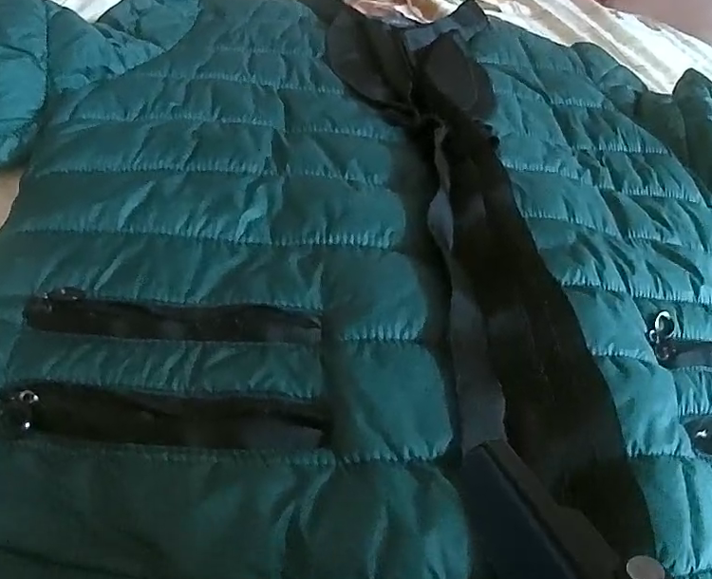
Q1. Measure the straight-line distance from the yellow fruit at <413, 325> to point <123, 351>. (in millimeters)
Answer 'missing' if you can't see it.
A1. missing

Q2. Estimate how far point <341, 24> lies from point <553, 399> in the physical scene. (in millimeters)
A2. 328

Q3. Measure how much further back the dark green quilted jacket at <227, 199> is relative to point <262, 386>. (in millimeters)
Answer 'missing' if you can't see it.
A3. 62

